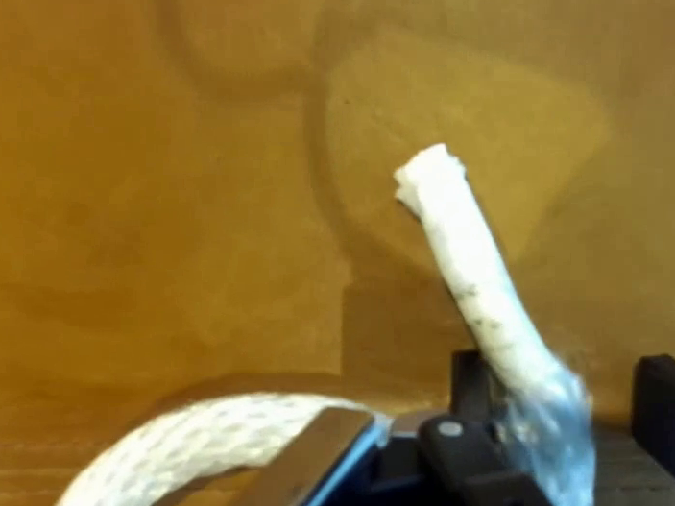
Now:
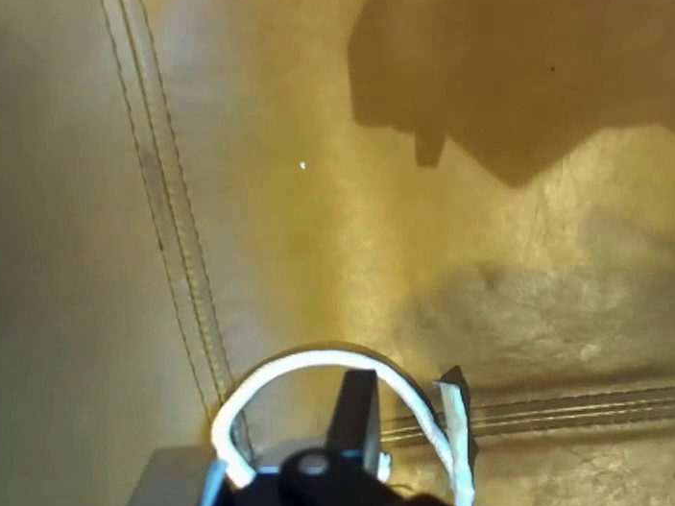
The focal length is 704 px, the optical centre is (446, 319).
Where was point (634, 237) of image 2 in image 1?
[325, 167]
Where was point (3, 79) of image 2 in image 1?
out of view
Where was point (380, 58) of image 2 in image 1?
out of view
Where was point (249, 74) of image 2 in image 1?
out of view
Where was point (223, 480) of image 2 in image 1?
on the gripper
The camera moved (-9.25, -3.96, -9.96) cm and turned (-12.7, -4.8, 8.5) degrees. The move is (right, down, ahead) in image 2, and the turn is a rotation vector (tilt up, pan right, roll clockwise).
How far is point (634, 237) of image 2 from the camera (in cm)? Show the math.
Match in image 1: (325, 167)
Lens distortion: small
With the camera's turn undone = (325, 167) rotated by (12.7, 4.8, -8.5) degrees = (344, 13)
Parallax in x = 344 - 634 = -290 px
Pixels from centre = 344 - 446 = -102 px
Depth = (focal length * move right - pixels from centre * move ahead) / parallax = (704 * (-9.25) - (-102) * (-9.96)) / (-290) = (-6512 - 1015.92) / (-290) = -7527.92 / (-290) = 26.0 cm
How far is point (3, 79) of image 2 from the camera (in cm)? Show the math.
Match in image 1: out of view, so can't triangulate
Depth by eye: about 18.8 cm
